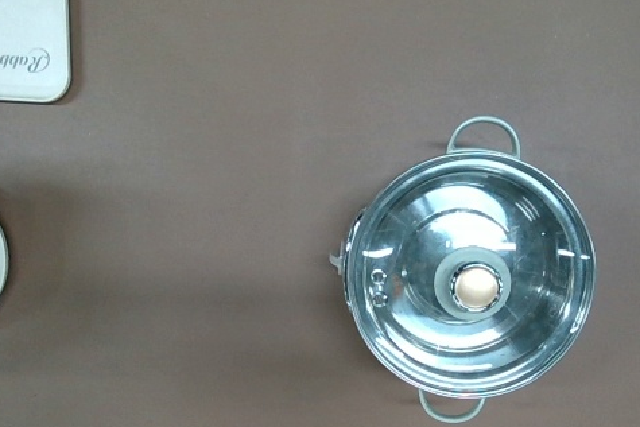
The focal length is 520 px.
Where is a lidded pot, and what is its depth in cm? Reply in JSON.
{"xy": [469, 290], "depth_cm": 45.5}
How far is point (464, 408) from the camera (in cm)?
66.1
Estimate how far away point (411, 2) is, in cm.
59.2
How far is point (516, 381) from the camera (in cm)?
51.8
